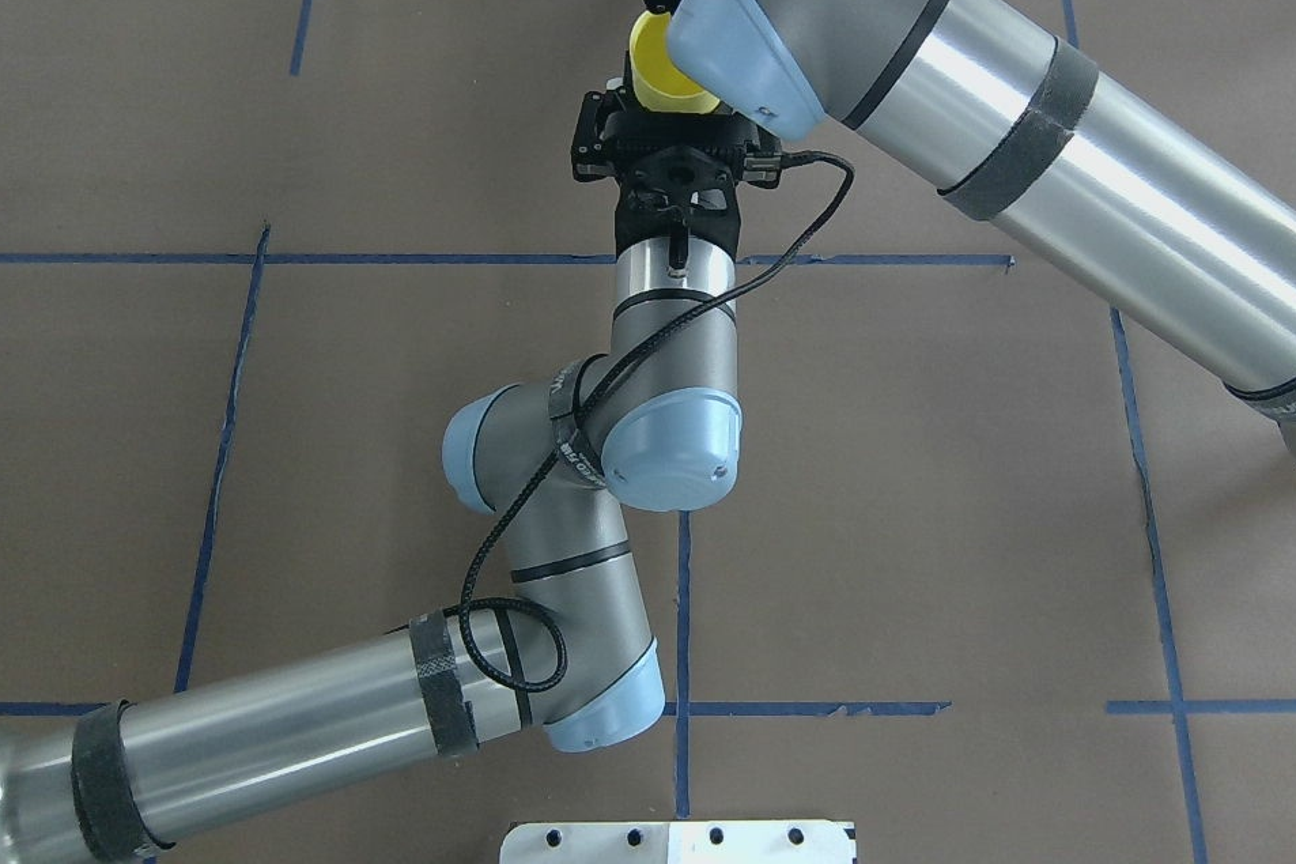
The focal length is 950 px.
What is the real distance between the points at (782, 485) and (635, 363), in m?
0.328
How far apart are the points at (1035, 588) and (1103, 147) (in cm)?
51.0
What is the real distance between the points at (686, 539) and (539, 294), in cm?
26.9
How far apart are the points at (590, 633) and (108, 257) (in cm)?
65.5
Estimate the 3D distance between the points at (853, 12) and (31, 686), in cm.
81.2
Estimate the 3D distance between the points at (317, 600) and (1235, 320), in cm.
70.3
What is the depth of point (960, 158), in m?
0.384
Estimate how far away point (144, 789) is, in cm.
47.8
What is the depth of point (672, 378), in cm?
51.9
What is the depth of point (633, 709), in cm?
55.6
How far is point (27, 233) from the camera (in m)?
0.900
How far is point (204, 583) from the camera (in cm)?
78.9
